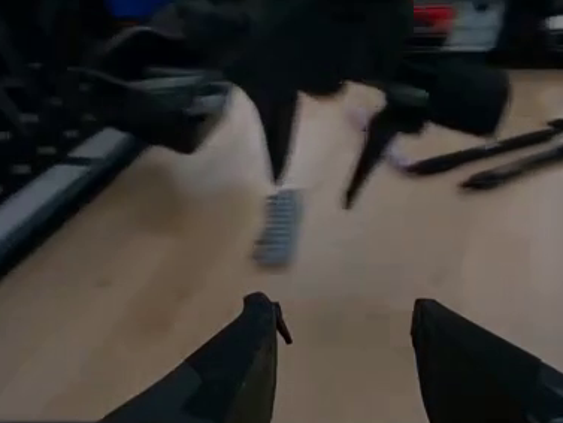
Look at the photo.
Who's farther from the camera here, point x=200, y=365 or point x=436, y=187?
When point x=200, y=365 and point x=436, y=187 are compared by camera distance, the farther is point x=436, y=187.
Who's farther from the camera here, point x=99, y=90 or point x=499, y=387?
When point x=99, y=90 and point x=499, y=387 are compared by camera distance, the farther is point x=99, y=90.
Who's farther from the camera here, point x=403, y=269 or point x=150, y=229?
When point x=403, y=269 and point x=150, y=229 are compared by camera distance, the farther is point x=150, y=229.
Q: distance between point x=103, y=244 and point x=403, y=269?
The distance of point x=103, y=244 from point x=403, y=269 is about 25.0 cm.
Can you tell how far point x=103, y=244 is from the camera?
Point x=103, y=244 appears at a camera distance of 41.3 cm.
From point x=150, y=229, how far is point x=499, y=387?
The distance of point x=150, y=229 from point x=499, y=387 is about 38.1 cm.
